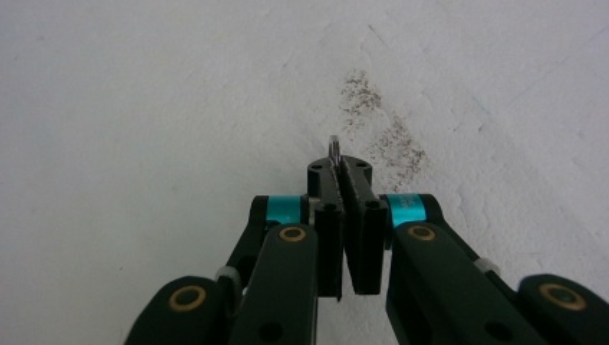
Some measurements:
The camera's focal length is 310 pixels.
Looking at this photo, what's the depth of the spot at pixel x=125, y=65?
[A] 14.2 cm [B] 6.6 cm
A
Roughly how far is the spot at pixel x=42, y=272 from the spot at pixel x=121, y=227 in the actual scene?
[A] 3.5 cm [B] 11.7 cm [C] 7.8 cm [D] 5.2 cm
A
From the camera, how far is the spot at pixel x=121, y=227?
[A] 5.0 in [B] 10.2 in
A
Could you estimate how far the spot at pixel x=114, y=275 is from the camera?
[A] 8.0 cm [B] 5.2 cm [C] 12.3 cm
C
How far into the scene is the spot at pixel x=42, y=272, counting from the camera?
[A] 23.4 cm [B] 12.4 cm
B
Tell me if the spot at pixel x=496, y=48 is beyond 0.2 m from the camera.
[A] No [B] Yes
A
